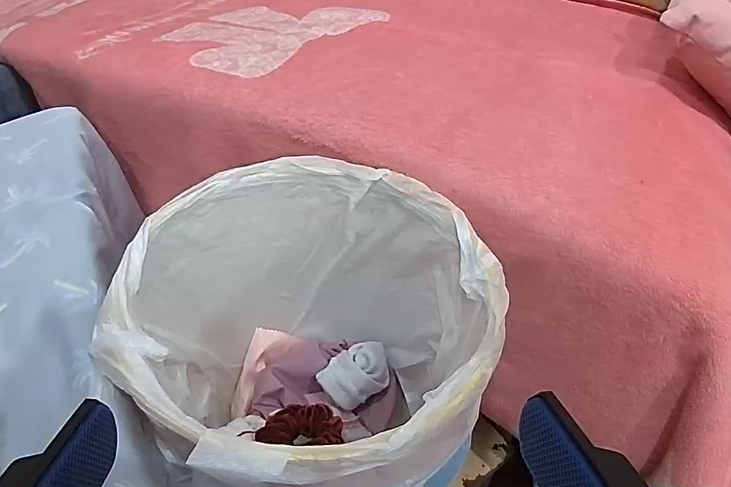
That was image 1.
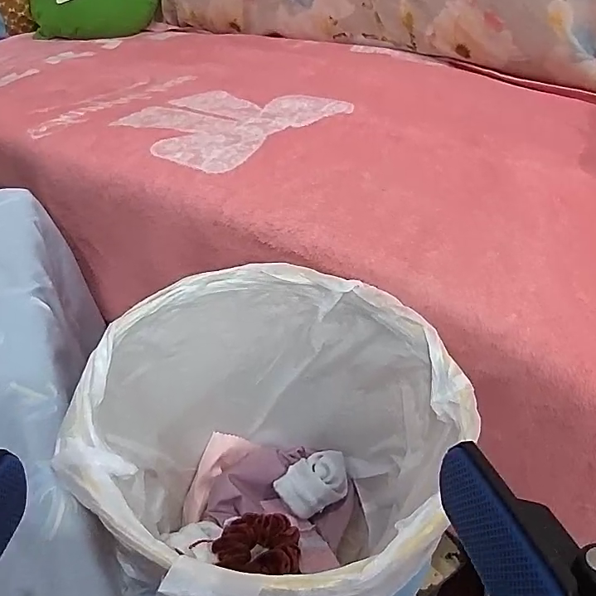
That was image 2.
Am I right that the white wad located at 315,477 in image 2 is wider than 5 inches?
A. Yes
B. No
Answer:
B
